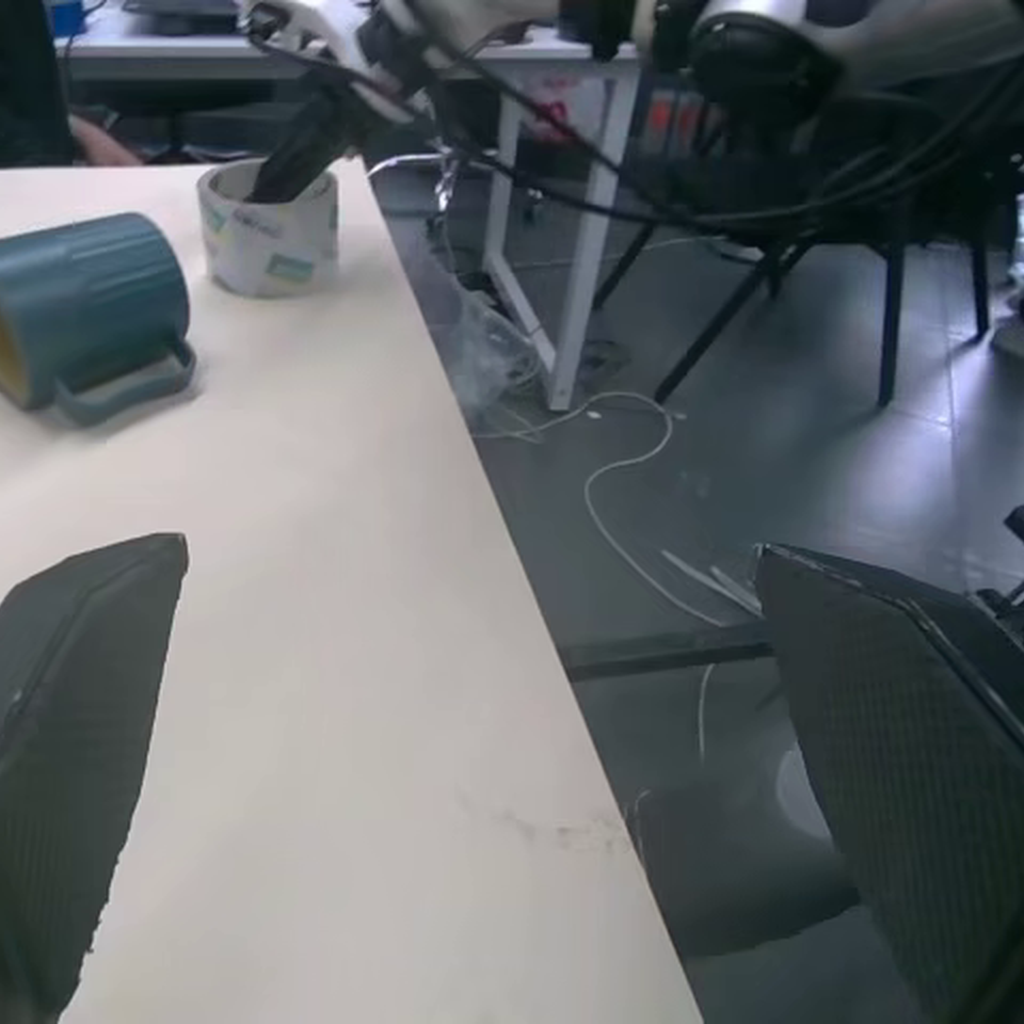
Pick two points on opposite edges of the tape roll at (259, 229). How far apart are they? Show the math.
Physical span ≈ 8.5 cm
Opposite edges: (203, 229), (336, 229)
Span in the image = 336 - 203 = 133 px
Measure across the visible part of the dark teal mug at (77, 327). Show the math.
Physical span ≈ 10.1 cm
Opposite edges: (57, 229), (98, 423)
Span in the image = sqrt((98 - 57)^2 + (423 - 229)^2) = 198 px
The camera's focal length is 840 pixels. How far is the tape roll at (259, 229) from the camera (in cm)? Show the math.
Depth = focal length * physical span / span in the image = 840 * 8.5 / 133 = 53.7 cm
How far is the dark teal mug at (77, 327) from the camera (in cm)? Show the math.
Depth = focal length * physical span / span in the image = 840 * 10.1 / 198 = 42.8 cm
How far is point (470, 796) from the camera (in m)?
0.279
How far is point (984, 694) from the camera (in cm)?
6.5
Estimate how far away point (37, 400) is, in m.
0.421
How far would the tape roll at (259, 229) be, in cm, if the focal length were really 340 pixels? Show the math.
Depth = focal length * physical span / span in the image = 340 * 8.5 / 133 = 21.7 cm
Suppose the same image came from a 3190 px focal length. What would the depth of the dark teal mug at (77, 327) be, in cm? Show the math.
Depth = focal length * physical span / span in the image = 3190 * 10.1 / 198 = 162.7 cm
